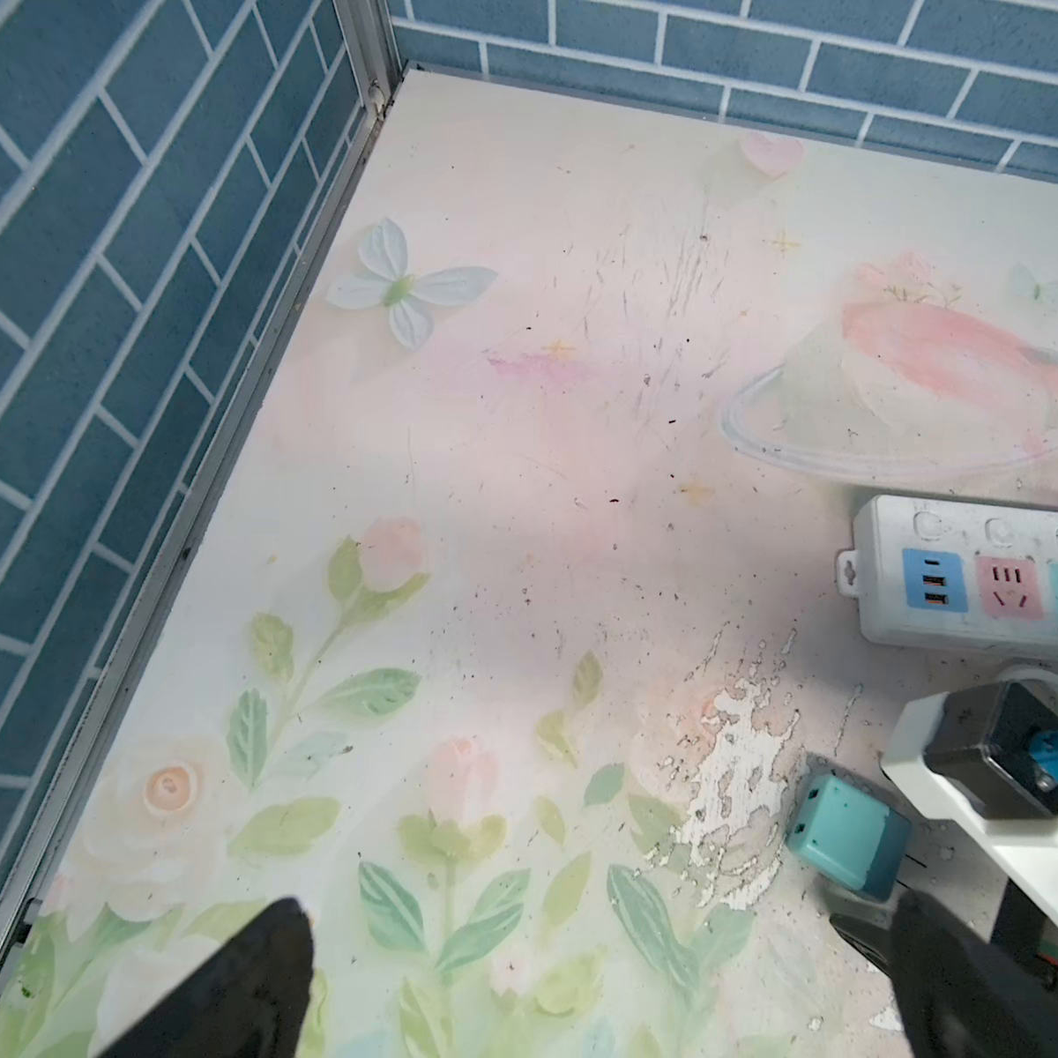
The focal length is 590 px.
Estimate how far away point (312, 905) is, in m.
0.294
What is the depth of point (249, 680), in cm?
33.3
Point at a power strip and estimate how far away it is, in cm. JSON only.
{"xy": [991, 578], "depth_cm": 33.8}
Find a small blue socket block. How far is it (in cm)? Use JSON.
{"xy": [850, 835], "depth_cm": 29.1}
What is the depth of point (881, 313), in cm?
44.6
